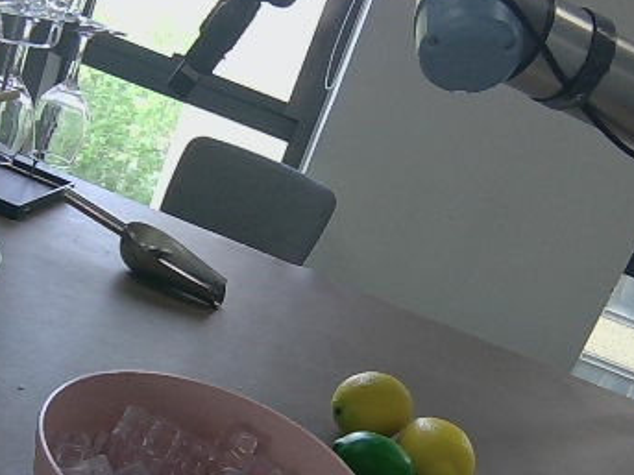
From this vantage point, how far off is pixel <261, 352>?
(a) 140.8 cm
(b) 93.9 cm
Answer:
(b)
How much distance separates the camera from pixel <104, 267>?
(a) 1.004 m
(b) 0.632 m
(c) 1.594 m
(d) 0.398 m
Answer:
(a)
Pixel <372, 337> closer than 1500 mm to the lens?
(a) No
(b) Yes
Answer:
(b)
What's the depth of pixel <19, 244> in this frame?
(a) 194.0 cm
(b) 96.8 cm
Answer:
(b)
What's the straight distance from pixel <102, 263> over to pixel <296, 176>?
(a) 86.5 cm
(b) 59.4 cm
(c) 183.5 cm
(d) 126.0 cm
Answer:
(d)
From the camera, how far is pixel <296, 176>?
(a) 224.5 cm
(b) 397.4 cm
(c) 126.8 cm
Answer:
(a)
